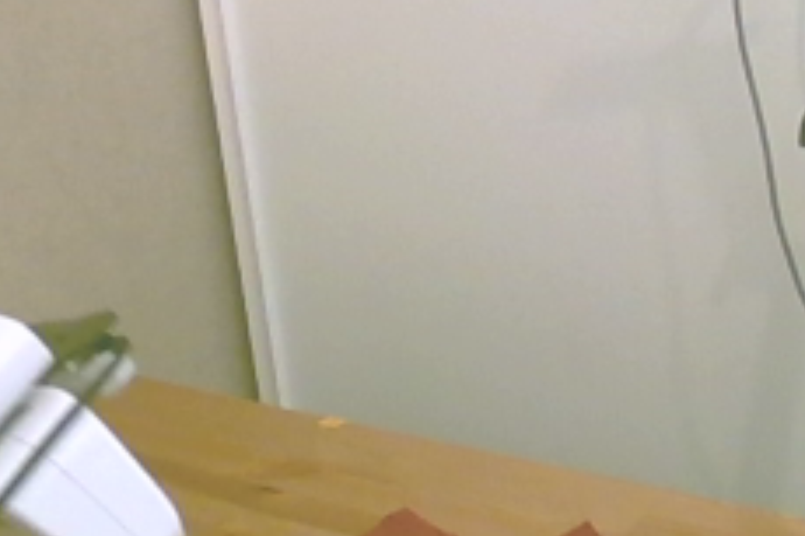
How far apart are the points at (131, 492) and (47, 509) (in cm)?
3.2
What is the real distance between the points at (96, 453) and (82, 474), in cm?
0.9
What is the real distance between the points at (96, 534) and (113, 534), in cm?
0.6
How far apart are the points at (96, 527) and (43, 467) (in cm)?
2.8
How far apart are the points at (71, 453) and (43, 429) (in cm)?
1.3
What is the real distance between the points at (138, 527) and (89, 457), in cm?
3.1
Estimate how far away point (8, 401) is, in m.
0.48
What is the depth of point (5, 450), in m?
0.48
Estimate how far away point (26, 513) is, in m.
0.47
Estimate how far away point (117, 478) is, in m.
0.49
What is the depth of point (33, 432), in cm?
48.7
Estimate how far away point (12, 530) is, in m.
0.52
